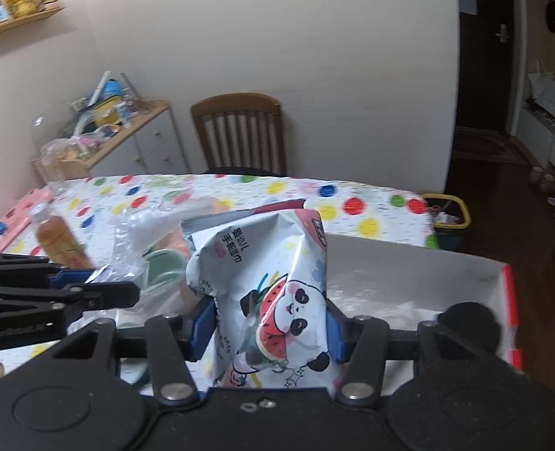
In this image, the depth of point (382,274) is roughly 0.367 meters.
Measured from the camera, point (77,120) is 1.029 meters away.
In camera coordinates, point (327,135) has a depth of 1.284 meters.
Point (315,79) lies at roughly 1.136 meters from the camera.
